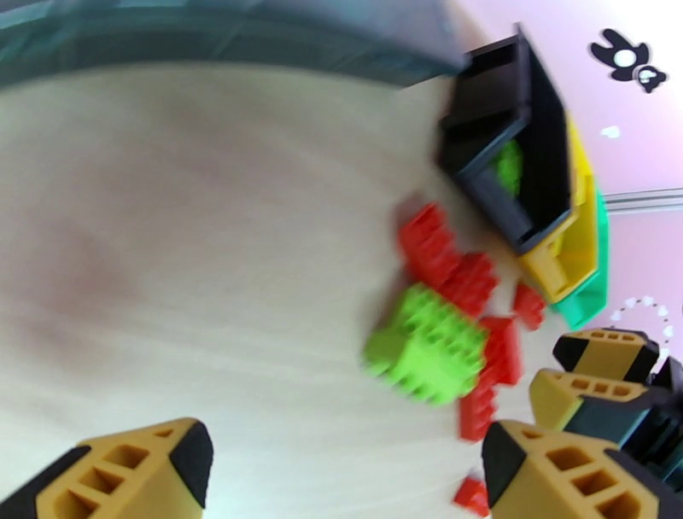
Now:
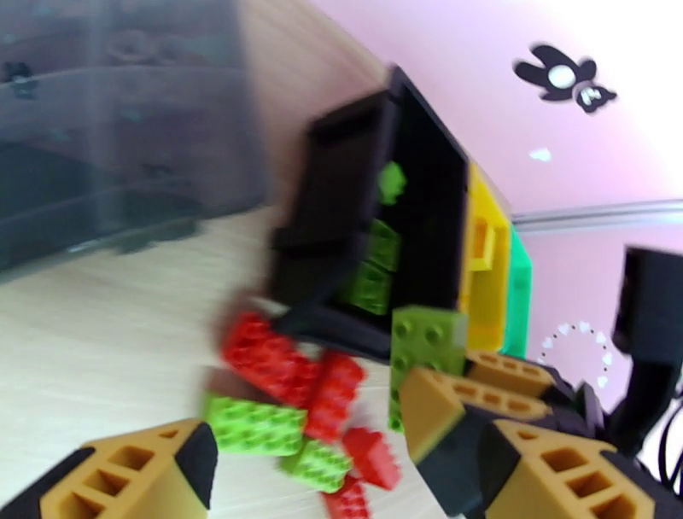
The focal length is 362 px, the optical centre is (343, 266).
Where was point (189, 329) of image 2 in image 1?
[383, 171]
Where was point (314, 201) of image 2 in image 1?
[472, 102]
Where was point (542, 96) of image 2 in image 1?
[611, 75]
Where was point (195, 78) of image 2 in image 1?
out of view
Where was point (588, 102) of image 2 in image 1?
[646, 81]
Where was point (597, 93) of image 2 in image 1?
[652, 74]
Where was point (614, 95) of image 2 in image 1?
[665, 75]
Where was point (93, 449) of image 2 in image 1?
on the gripper
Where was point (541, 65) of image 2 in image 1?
[609, 46]
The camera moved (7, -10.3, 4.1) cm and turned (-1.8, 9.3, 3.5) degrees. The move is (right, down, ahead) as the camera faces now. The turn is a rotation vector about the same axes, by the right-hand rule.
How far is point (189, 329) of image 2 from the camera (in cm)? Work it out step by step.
Same point in image 1: (383, 171)
Lens distortion: too large to triangulate
Depth by eye ≈ 18.2 cm
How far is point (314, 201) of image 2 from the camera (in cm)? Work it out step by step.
Same point in image 1: (472, 102)
Lens distortion: too large to triangulate
Depth by eye ≈ 21.7 cm
